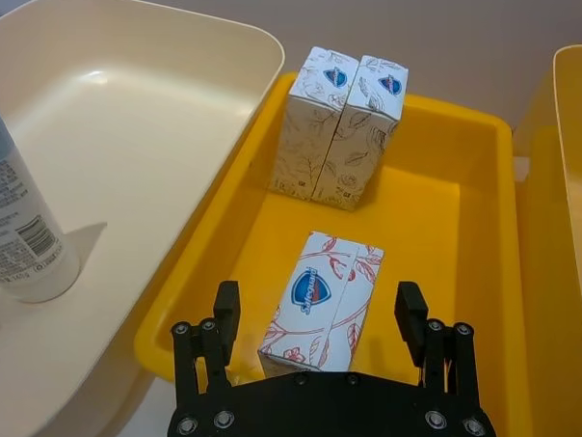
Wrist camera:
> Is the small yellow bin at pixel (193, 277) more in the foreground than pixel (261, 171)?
Yes
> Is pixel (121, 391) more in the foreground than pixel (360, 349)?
Yes
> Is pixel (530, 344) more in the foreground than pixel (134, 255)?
Yes
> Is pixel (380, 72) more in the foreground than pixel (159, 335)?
No
